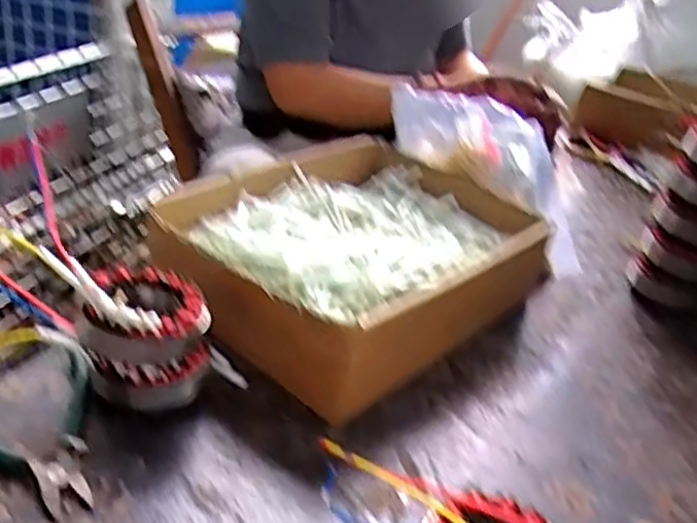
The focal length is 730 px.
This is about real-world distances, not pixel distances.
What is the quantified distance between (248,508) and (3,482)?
15.4cm

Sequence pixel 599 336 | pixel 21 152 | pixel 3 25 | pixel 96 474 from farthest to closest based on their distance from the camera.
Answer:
pixel 3 25
pixel 21 152
pixel 599 336
pixel 96 474

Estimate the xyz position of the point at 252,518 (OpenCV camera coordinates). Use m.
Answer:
(-0.061, 0.164, 0.462)

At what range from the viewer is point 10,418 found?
53.0 centimetres

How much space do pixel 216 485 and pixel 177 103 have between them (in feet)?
2.878

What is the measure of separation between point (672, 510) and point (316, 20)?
744 mm

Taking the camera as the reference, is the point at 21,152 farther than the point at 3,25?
No

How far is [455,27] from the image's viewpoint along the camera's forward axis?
1.170 m

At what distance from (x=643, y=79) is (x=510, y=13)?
2.109 feet

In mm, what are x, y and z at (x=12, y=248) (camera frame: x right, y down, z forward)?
(-509, -20, 1101)

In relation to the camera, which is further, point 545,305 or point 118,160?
point 118,160

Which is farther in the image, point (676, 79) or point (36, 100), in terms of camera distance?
point (676, 79)

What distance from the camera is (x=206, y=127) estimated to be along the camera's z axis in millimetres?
1216

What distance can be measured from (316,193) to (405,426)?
0.269 metres

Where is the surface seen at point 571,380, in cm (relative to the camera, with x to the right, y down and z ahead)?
(19.5, 10.4, 63.3)

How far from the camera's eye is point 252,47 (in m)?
1.023

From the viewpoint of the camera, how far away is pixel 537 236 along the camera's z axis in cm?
68.1

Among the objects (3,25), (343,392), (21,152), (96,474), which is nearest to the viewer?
(96,474)

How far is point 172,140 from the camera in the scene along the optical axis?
1260mm

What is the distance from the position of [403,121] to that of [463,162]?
0.261 feet

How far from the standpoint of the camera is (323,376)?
0.511 meters

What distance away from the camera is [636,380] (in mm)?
650

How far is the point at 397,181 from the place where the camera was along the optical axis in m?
0.792
